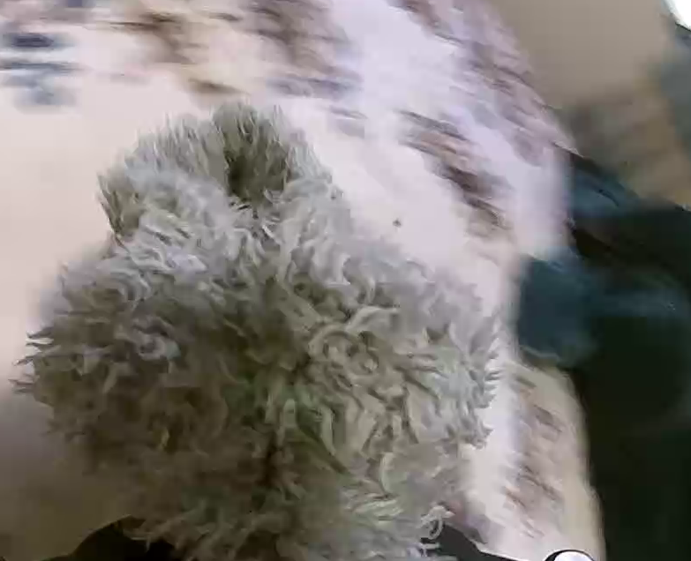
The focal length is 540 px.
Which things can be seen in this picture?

A shaggy grey plush-like object, a pale surface with brownish patches, some dark blurry material at the right, and black gripper parts at the bottom edge.

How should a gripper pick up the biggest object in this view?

Close gently around its soft body, without tugging on the curly fibres.

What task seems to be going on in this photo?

Probably handling a fluffy item

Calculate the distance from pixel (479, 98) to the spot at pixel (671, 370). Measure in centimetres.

55.1 cm

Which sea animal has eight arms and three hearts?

The octopus has eight arms and three hearts.

